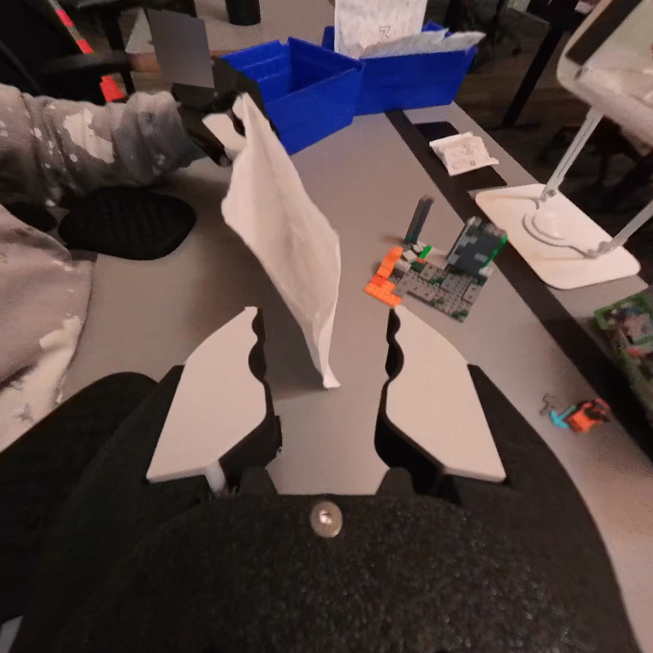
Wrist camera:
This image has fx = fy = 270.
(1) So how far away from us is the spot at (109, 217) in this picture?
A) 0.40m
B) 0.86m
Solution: A) 0.40m
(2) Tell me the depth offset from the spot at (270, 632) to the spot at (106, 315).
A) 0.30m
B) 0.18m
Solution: A) 0.30m
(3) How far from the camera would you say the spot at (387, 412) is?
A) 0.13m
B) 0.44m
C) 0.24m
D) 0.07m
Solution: D) 0.07m
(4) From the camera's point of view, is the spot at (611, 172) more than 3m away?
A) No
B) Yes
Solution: A) No
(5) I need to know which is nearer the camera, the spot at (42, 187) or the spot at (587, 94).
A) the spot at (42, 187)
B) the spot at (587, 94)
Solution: B) the spot at (587, 94)
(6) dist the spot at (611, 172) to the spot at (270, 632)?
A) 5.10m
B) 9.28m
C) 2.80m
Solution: C) 2.80m
